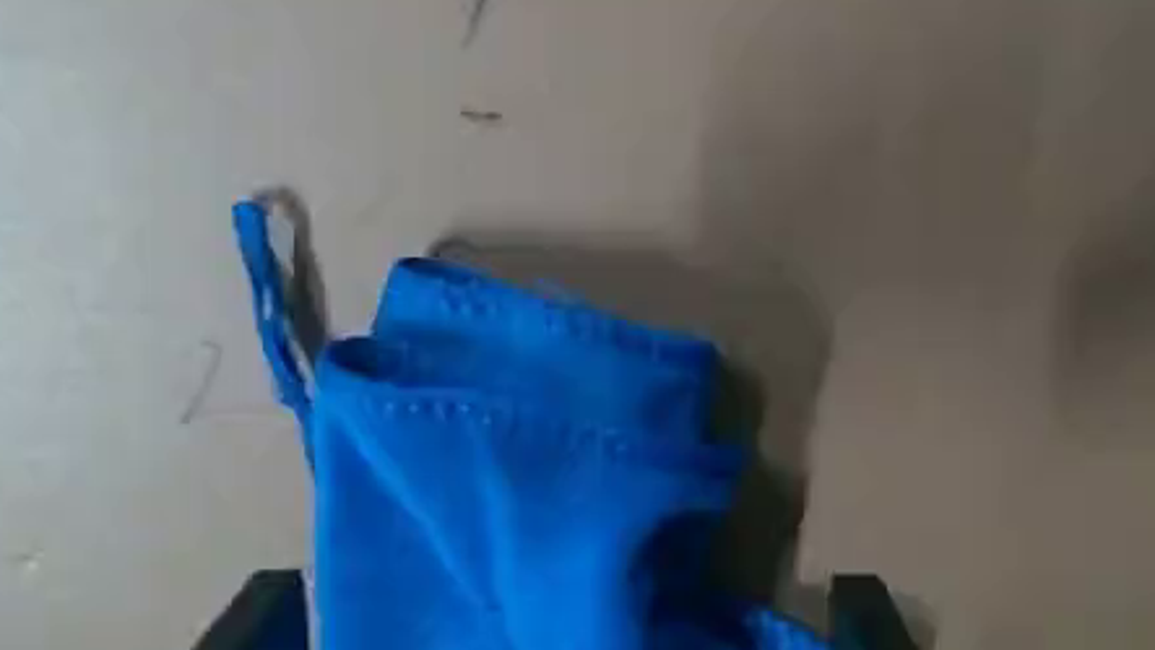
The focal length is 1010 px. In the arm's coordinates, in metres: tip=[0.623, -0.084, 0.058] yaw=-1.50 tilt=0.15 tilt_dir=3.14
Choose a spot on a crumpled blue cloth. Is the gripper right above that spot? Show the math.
Crumpled blue cloth: at (550, 547)
Going straight down, the gripper lands at: (582, 526)
Offset right in the image ~ -0.006 m
Offset up in the image ~ -0.006 m
Image right, in the arm's axes = (cos(yaw), sin(yaw)) = (cos(-1.50), sin(-1.50)) = (0.071, -0.997)
Image up, in the arm's axes = (-sin(yaw), cos(yaw)) = (0.997, 0.071)
Move = offset right * image right + offset up * image up = -0.006 * (0.071, -0.997) + (-0.006) * (0.997, 0.071) = (-0.006, 0.006) m
Target = tip + move = (0.623, -0.084) + (-0.006, 0.006) = (0.617, -0.078) m
Length of the move = sqrt((-0.006)**2 + 0.006**2) = 0.008 m
Lined up (within 0.02 m)? 0.008 < 0.02, so yes
